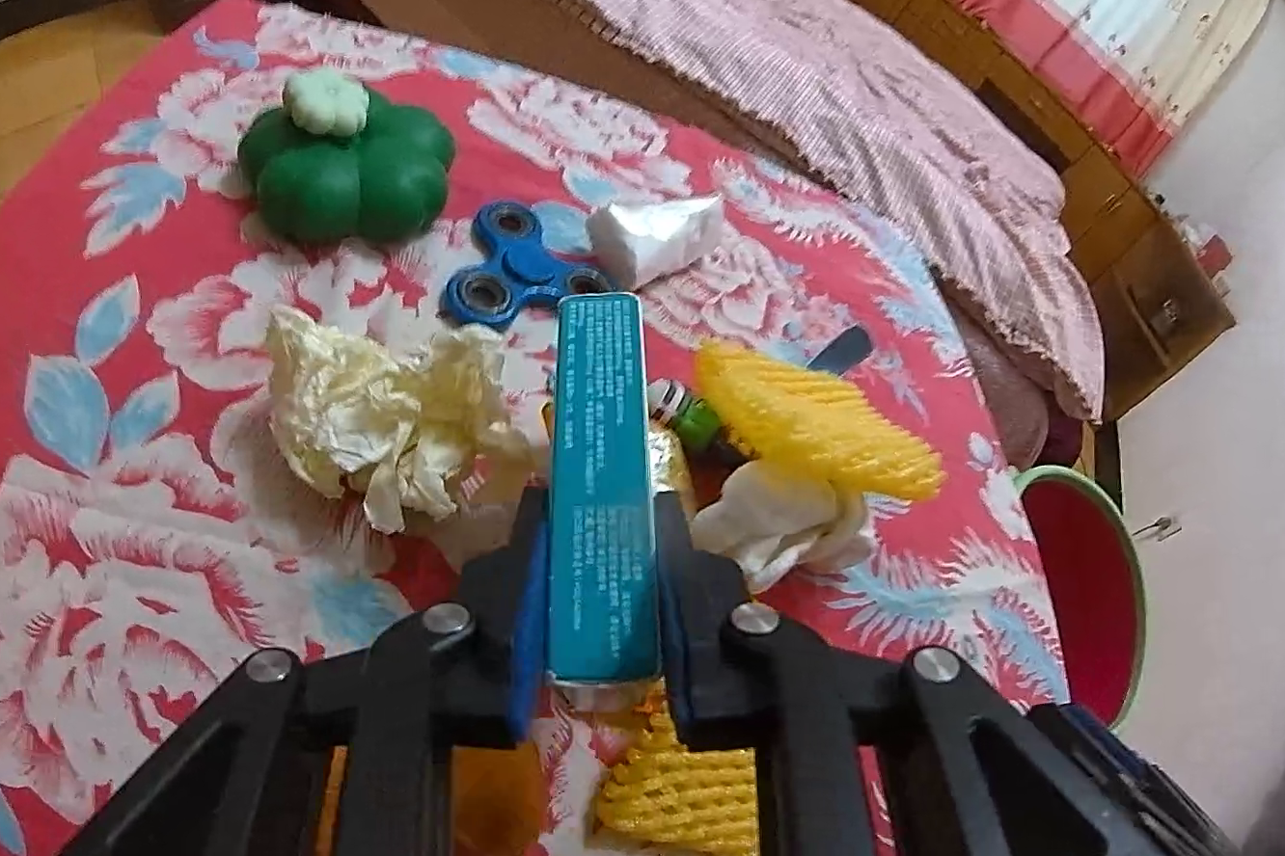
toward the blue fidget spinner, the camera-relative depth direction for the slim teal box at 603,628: farther
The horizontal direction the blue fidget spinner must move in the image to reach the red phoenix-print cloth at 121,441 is left.
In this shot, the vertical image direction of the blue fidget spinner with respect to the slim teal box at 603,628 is up.
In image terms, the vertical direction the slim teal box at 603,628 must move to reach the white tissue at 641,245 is up.
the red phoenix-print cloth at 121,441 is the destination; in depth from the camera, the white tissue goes closer
